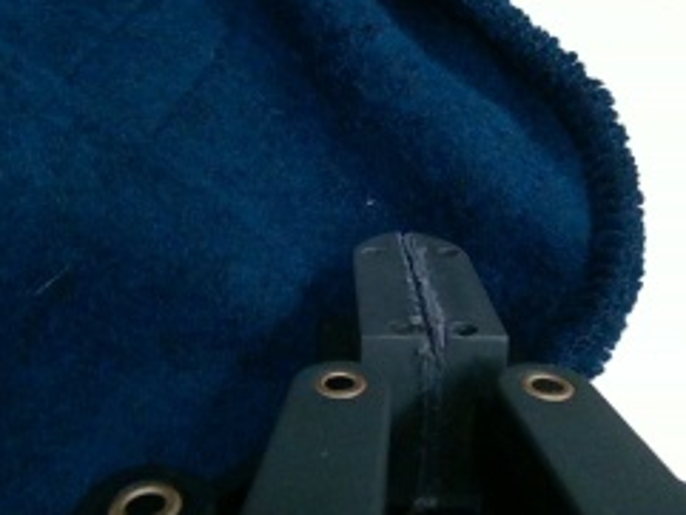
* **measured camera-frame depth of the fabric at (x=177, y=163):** 3.8 inches
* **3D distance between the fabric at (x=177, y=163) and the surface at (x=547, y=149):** 2.5 inches
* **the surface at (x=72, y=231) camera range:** 3.6 inches
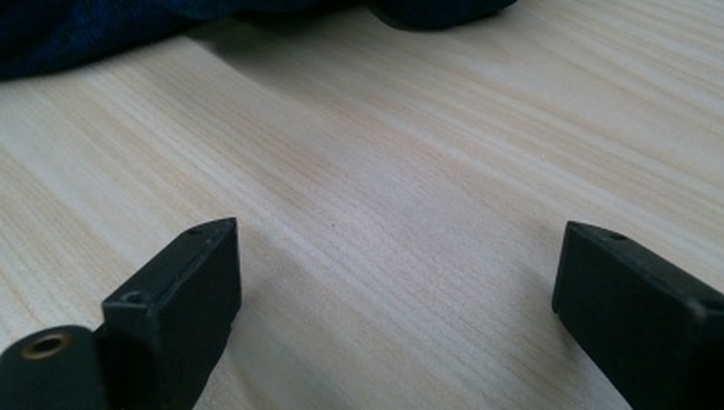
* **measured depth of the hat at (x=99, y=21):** 5.6 inches
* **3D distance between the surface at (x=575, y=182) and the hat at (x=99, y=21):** 6.6 inches
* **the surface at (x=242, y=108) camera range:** 5.4 inches
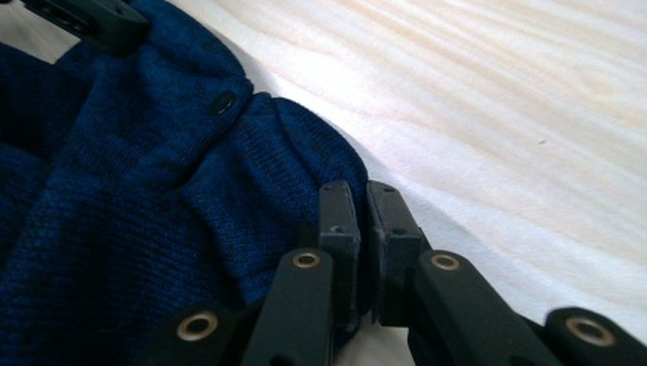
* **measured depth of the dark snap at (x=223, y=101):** 4.7 inches
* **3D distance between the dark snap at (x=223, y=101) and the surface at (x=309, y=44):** 2.3 inches
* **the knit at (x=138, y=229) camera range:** 3.2 inches
